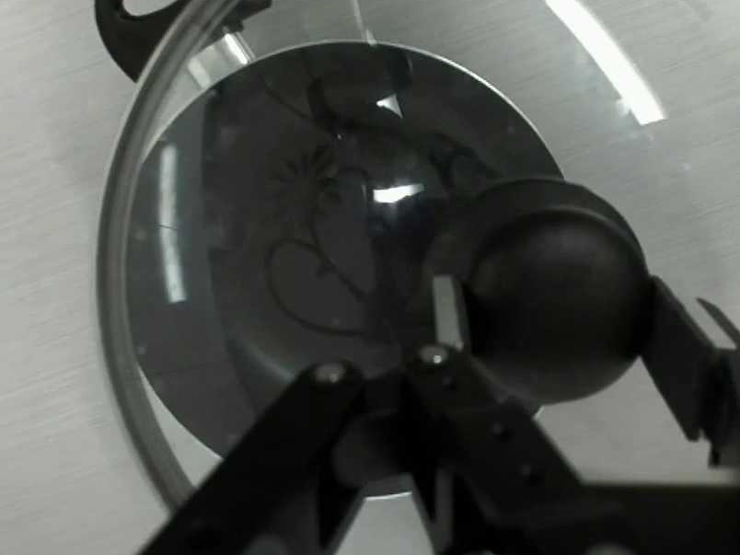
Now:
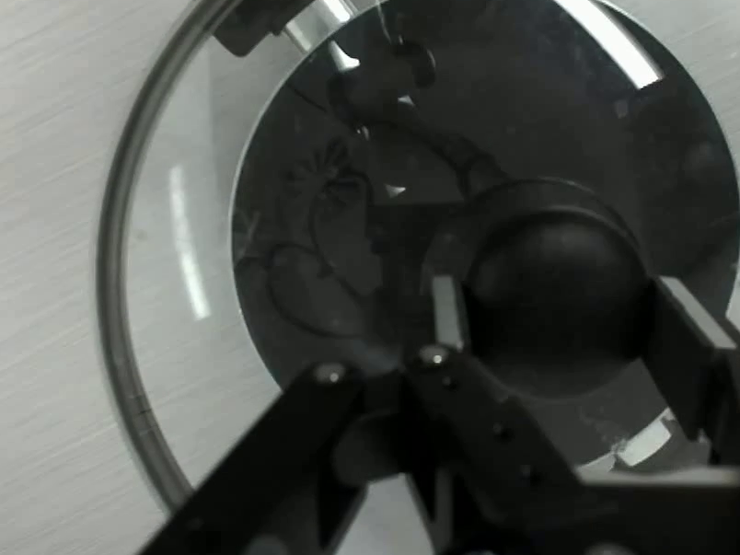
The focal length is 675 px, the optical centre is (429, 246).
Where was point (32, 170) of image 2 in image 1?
out of view
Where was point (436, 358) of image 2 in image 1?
on the gripper
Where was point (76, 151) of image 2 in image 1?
[13, 137]
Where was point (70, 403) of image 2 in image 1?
out of view
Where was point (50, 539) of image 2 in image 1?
out of view
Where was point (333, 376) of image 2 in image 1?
on the gripper
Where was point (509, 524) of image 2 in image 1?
on the gripper
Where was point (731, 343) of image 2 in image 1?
on the gripper
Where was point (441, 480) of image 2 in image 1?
on the gripper
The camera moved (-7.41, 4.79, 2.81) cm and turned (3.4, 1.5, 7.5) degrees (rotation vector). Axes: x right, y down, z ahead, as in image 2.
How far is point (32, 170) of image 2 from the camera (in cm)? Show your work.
Match in image 1: out of view, so can't triangulate
Depth by eye ≈ 40.1 cm
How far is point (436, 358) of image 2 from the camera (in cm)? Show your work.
Match in image 1: it moves with the camera, so can't triangulate
Depth by eye ≈ 12.5 cm
